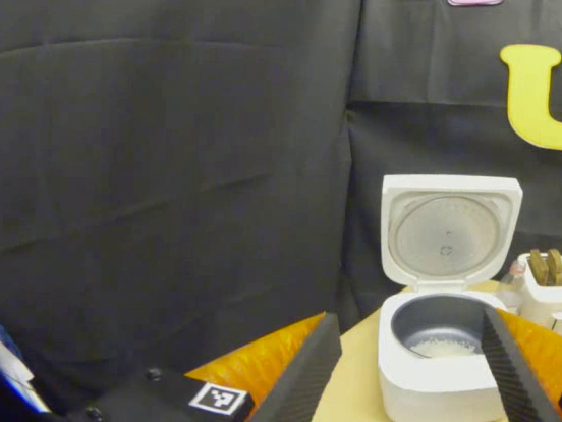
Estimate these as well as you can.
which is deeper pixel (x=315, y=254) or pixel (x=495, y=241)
Farther: pixel (x=315, y=254)
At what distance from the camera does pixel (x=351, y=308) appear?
Somewhere near 130.5 cm.
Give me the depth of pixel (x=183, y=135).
78.2 cm, roughly.
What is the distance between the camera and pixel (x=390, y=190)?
Depth: 52.7 cm.
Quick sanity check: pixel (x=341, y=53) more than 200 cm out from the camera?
no
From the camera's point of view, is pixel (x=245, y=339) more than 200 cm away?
no
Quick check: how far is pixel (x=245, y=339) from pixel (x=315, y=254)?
About 42.3 cm.
